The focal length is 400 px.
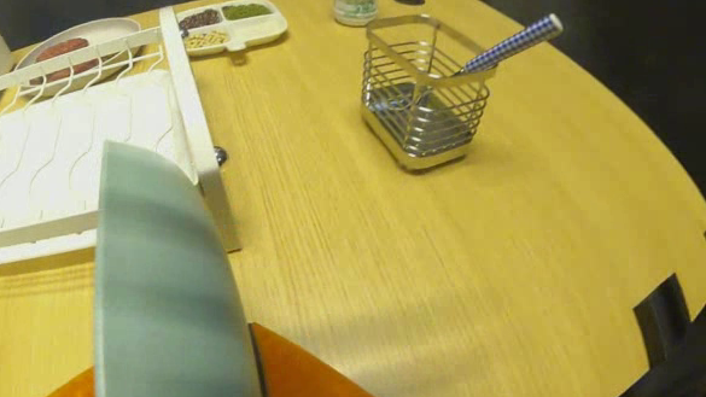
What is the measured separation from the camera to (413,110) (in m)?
0.282

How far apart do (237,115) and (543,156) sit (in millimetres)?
293

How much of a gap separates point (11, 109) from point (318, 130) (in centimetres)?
39.3

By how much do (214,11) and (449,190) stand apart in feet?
1.449

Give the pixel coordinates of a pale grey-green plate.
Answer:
(168,343)

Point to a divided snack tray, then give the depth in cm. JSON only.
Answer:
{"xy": [228, 23], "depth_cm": 45.1}

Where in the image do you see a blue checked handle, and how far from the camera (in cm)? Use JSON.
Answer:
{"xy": [512, 46], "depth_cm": 21.5}

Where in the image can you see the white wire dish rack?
(11, 174)

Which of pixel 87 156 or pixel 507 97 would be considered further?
pixel 507 97

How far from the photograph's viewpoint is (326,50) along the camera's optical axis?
0.448 metres

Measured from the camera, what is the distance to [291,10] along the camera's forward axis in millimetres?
529

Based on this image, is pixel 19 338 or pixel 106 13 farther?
pixel 106 13

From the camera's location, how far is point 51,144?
30.5 cm

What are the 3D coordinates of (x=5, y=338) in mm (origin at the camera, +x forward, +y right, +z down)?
(178, -226, 122)

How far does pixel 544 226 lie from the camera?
0.910ft

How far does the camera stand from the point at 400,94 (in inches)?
11.90

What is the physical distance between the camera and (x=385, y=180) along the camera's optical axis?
0.304 meters

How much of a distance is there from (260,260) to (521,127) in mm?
281

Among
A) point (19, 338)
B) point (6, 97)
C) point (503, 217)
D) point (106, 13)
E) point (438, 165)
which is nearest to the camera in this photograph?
point (19, 338)

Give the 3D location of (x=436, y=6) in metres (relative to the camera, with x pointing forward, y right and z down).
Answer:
(0.565, 0.161, -0.340)

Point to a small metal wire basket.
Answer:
(421, 95)

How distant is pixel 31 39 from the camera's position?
0.517 metres

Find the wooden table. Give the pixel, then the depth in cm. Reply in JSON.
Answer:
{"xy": [457, 270], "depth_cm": 25.1}
